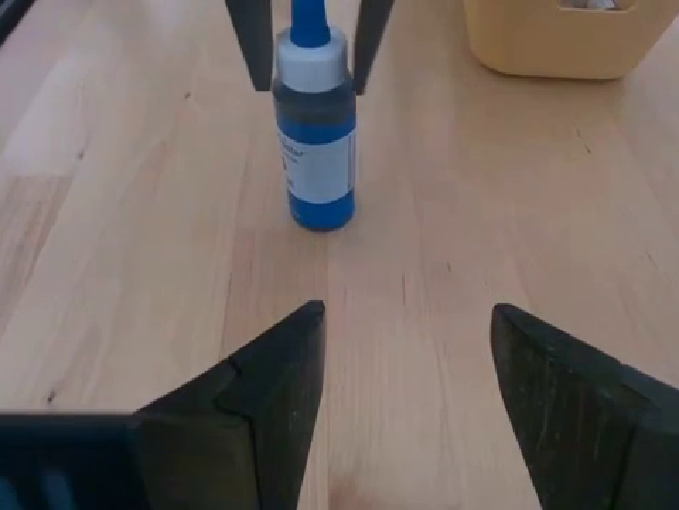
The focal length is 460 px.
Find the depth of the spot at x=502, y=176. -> About 25.8 cm.
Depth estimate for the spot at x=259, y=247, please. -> About 23.0 cm.
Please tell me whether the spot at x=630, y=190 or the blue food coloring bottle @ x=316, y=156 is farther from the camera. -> The spot at x=630, y=190.
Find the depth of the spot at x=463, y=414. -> About 17.9 cm.
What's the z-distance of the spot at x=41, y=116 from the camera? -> About 29.1 cm.
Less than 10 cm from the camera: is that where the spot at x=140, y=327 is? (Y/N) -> N.
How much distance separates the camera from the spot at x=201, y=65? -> About 32.3 cm.
